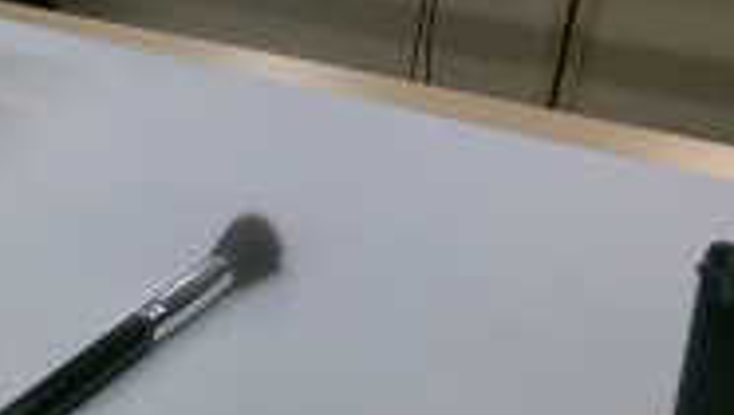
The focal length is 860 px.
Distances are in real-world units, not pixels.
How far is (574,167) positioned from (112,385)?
0.880 feet

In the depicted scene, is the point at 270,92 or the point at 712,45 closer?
the point at 270,92

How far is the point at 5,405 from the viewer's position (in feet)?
0.764

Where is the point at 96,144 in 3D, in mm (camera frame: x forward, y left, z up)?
(416, 136, 32)

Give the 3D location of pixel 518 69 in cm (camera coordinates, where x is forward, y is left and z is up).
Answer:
(160.8, -25.8, 24.5)

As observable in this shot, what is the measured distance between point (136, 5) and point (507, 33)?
2.458 feet

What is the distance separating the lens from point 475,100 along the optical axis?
0.578 metres

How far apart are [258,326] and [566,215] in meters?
0.163

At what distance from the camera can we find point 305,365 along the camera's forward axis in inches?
11.19

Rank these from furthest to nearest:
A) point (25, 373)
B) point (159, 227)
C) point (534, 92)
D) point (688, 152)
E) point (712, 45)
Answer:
point (534, 92) > point (712, 45) > point (688, 152) > point (159, 227) > point (25, 373)

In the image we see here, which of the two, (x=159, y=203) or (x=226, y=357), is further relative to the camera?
(x=159, y=203)

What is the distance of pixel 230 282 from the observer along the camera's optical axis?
31.0 cm

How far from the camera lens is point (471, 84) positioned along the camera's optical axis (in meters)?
1.639

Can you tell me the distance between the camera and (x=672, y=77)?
1.555 meters

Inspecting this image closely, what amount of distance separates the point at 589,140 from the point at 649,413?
27.2cm

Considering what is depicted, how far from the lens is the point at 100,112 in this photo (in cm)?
45.0

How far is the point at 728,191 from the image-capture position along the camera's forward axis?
44.0cm

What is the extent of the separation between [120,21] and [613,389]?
166.7 centimetres

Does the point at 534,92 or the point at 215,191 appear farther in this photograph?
the point at 534,92

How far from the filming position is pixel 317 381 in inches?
10.91

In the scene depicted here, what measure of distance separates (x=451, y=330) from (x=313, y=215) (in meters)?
0.091

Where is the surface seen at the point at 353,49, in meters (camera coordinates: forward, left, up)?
(1.667, 0.033, 0.301)

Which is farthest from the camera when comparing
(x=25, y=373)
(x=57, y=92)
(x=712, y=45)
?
(x=712, y=45)
